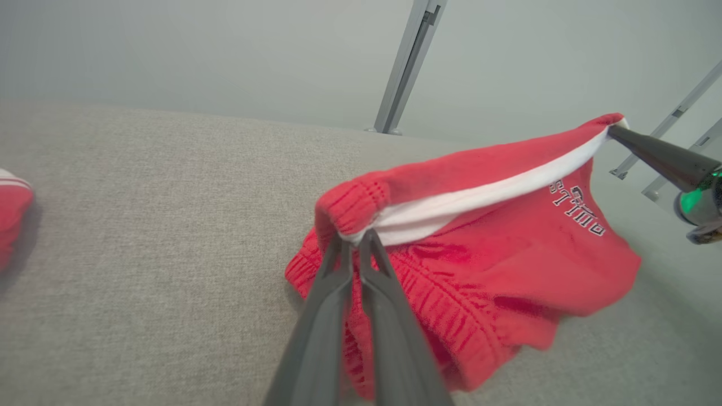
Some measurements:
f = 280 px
In terms of distance to the camera, between the point at x=448, y=108 and the point at x=137, y=169 the larger belongs to the point at x=448, y=108.
The photo places the point at x=125, y=158 at a depth of 7.8 inches.
The point at x=604, y=393 sits 6.4 inches from the camera.
Between the point at x=382, y=156 and the point at x=645, y=223, the greater distance from the camera belongs to the point at x=645, y=223.
